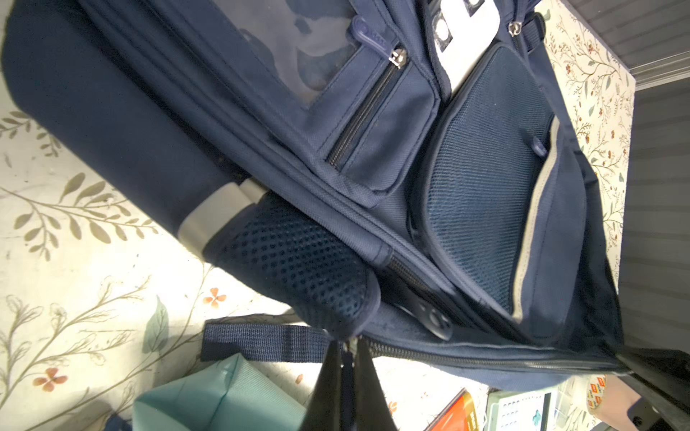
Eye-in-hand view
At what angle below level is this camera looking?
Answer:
About 63 deg.
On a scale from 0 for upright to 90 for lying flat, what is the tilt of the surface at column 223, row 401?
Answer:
About 85 deg.
